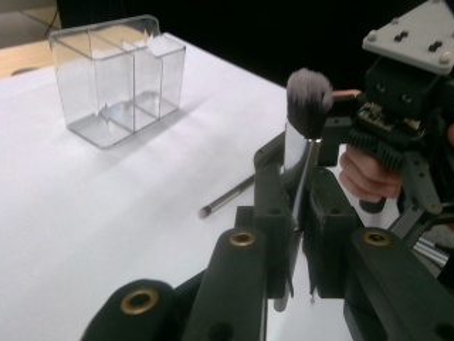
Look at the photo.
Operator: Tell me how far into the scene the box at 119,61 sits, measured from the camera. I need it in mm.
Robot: That's 281 millimeters.
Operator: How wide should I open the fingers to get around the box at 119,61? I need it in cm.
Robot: Maybe 13.0 centimeters.
